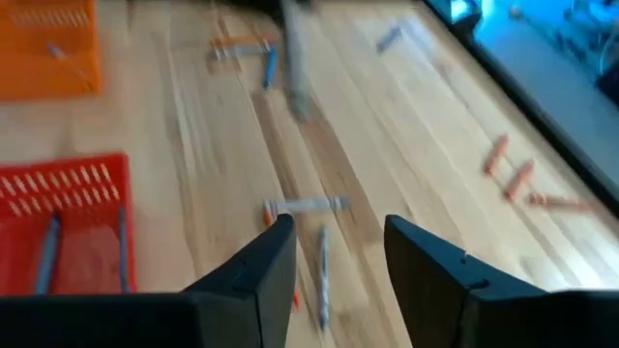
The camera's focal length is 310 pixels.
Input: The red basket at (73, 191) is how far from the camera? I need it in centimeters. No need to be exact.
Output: 26 centimetres
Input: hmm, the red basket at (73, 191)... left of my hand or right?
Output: left
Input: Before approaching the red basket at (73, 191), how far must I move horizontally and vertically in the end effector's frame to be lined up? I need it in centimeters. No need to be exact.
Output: left by 21 centimetres, down by 5 centimetres
